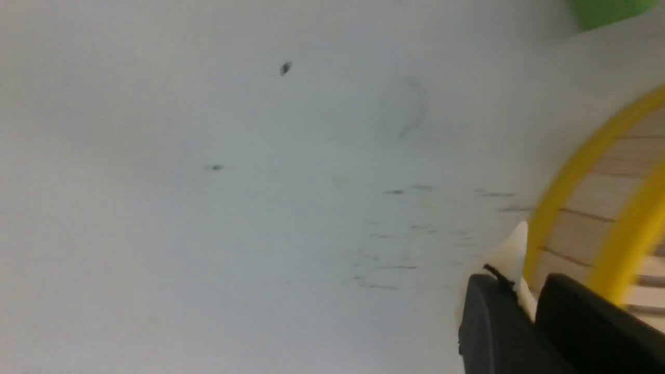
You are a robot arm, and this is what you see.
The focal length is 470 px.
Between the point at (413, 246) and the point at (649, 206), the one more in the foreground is the point at (649, 206).
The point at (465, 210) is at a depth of twenty centimetres.
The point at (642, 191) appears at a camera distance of seventeen centimetres.
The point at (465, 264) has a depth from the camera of twenty-one centimetres.
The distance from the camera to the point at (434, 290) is twenty-one centimetres.
